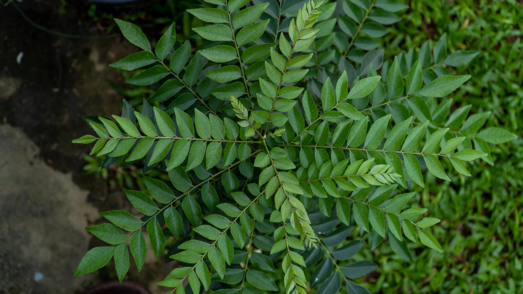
- distance from camera to the green leaflet at pixel (94, 260), in centimeters?
- 33.8 cm
- 33 cm: is point (391, 15) farther than that from the camera? Answer yes or no.
- Yes
- From the viewpoint of this shot, is point (118, 132) under 70 cm away? Answer yes or no.
- Yes
- How far into the scene is point (205, 251), counting from the camera, in centimeters?
- 34.6 cm
- Depth reading at point (332, 203), in centimeters?
- 37.1 cm
